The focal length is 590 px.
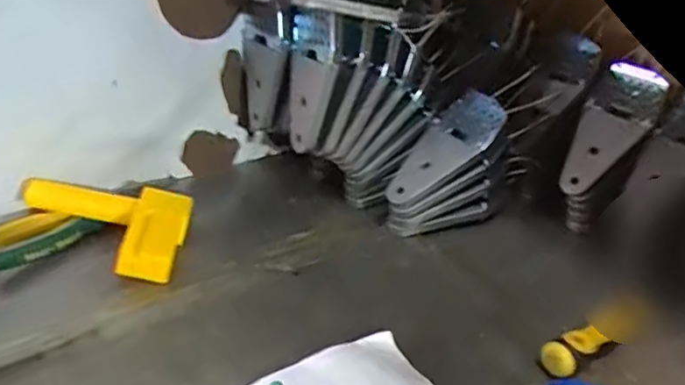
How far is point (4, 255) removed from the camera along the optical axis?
1.617ft

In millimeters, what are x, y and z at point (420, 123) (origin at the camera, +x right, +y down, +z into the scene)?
(79, -71, 604)

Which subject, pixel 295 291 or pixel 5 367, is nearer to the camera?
pixel 5 367

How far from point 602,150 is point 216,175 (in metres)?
0.404

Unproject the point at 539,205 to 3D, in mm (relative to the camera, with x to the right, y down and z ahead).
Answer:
(220, 15, 665)

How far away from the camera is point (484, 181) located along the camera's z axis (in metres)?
0.593

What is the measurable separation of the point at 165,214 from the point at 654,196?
455mm

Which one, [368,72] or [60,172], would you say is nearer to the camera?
[368,72]

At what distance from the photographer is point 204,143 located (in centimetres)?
64.0

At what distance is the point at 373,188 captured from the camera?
0.618 meters

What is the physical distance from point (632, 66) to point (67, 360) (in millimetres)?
572

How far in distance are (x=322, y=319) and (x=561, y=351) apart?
186 millimetres

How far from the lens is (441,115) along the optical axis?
0.611 m

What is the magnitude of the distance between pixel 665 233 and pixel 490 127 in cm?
18.9

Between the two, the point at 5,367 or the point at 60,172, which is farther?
the point at 60,172

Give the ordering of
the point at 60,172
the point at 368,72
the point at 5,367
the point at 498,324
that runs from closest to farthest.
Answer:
1. the point at 5,367
2. the point at 498,324
3. the point at 368,72
4. the point at 60,172

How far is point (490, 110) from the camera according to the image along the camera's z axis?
583 millimetres

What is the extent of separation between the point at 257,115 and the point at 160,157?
11.0 cm

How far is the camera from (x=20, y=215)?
0.532m

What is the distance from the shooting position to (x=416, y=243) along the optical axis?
58.2 cm

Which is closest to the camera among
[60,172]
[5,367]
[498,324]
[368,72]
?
[5,367]

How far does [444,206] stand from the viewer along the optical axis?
587 millimetres

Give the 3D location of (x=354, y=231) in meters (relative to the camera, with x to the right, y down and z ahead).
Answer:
(0.012, 0.039, 0.590)
